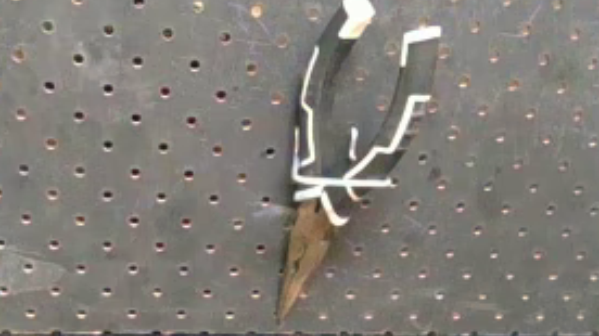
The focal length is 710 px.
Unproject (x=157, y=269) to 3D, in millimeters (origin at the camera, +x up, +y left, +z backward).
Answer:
(-53, 74, -356)

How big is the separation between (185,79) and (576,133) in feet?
0.661

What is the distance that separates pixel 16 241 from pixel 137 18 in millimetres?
124

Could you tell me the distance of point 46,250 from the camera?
33.9 cm

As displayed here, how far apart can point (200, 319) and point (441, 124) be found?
0.160m

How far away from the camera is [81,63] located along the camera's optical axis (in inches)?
12.39

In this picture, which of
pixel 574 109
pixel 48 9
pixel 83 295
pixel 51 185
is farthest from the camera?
pixel 574 109

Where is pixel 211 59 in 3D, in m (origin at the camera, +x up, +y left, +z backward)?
(0.049, 0.041, -0.327)

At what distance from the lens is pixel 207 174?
0.345 metres

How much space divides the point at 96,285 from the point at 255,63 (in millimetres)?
137

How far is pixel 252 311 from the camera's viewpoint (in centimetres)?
37.5

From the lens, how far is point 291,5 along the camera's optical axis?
0.327 m

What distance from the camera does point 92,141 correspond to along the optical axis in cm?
32.7

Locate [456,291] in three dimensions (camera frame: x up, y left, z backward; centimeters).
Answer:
(-7.0, -8.7, -39.7)

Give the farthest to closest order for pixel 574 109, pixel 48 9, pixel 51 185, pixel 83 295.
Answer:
pixel 574 109, pixel 83 295, pixel 51 185, pixel 48 9

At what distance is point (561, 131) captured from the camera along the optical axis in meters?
0.377

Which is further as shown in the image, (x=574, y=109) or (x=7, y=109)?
(x=574, y=109)

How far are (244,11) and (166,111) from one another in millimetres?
57

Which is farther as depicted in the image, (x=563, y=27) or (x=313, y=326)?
(x=313, y=326)

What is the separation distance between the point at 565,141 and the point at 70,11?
252mm

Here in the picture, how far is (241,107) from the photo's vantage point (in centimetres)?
33.7

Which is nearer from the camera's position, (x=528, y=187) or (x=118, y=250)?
(x=118, y=250)

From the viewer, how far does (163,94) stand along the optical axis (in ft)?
1.074
